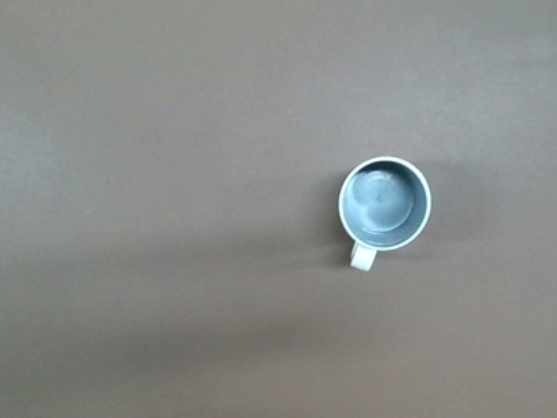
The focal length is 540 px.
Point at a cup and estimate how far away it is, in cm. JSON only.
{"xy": [386, 195], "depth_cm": 56.1}
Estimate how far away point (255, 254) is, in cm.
57.5
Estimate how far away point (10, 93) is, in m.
0.538
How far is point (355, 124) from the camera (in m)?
0.546
